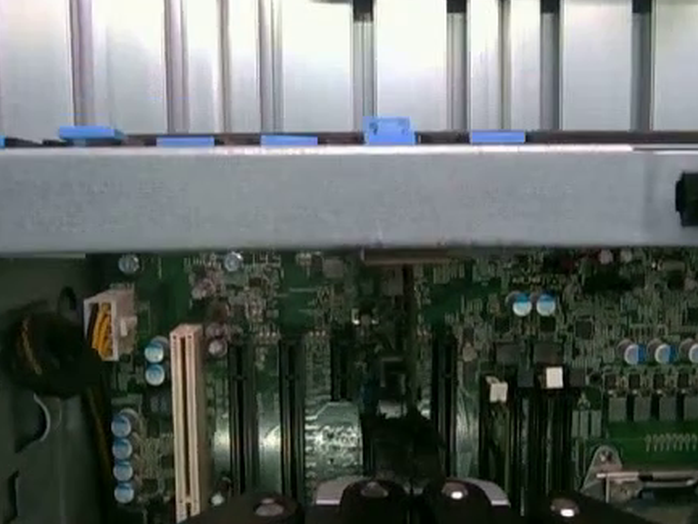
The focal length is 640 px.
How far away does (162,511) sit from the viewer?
264 mm

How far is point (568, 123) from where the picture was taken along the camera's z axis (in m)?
0.264

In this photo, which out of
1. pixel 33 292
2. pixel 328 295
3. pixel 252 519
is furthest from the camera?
pixel 328 295

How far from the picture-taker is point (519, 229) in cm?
10.3

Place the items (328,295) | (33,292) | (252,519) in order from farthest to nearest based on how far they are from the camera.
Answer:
(328,295)
(33,292)
(252,519)

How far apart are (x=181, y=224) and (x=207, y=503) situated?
18.9cm

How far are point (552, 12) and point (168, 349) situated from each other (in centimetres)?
21.1

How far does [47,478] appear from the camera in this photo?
0.226 meters

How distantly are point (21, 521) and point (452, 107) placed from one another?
0.717 ft

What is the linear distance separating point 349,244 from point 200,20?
19.3 cm

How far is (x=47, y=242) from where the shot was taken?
0.103 m

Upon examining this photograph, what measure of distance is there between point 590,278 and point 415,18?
0.129 meters

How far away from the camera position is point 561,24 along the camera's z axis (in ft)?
0.856

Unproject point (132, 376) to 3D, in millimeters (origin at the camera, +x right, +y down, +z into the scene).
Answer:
(-87, 46, 259)

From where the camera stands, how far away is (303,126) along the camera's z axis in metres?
0.264

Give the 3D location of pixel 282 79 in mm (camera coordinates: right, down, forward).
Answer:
(-27, -76, 262)

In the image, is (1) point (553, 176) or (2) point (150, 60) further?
(2) point (150, 60)

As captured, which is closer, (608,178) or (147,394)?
(608,178)

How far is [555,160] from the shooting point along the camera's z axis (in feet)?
0.333

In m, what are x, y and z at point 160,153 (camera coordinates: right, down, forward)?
(-0.030, -0.017, 0.102)

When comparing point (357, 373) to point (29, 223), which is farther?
point (357, 373)

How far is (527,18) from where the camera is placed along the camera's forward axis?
0.261 metres

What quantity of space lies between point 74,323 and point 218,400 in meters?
0.063
